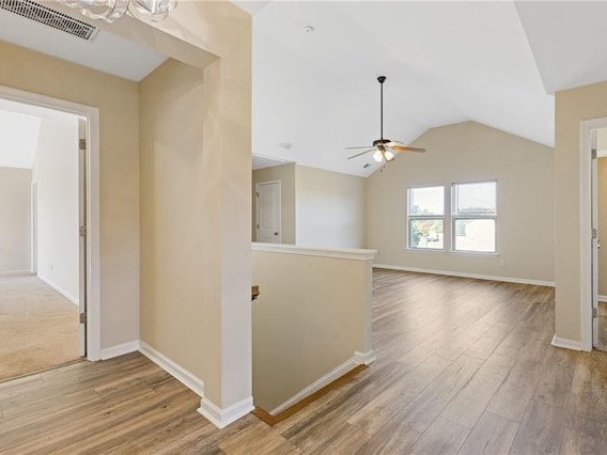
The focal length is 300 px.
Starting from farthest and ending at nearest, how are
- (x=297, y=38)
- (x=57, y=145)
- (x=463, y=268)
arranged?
1. (x=463, y=268)
2. (x=57, y=145)
3. (x=297, y=38)

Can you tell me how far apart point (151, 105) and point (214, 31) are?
1.28 metres

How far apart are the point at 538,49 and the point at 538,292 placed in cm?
452

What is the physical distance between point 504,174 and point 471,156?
77 cm

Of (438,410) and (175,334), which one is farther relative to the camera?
(175,334)

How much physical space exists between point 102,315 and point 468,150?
7044 millimetres

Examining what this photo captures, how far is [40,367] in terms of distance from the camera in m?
2.55

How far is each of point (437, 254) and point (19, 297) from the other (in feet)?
26.2

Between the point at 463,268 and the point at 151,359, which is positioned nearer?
the point at 151,359

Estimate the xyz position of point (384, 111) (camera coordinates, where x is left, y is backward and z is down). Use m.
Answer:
(-1.56, -5.80, -2.22)

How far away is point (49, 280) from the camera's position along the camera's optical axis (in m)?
6.05

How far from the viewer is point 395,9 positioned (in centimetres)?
243

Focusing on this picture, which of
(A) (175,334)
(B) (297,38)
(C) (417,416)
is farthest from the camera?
(B) (297,38)

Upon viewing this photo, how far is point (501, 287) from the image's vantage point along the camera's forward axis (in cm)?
555

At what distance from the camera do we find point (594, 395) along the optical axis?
204 centimetres

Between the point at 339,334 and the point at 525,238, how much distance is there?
5.02 m

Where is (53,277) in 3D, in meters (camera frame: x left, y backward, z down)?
(4.60, -5.77, 0.92)

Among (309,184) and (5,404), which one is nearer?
(5,404)

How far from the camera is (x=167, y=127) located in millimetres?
2540

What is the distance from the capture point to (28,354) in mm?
2838

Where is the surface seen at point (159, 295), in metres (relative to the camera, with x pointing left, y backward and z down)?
(1.21, -2.62, 0.57)

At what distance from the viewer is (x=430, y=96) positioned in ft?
17.3

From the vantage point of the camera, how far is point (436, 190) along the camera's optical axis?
7.13 meters
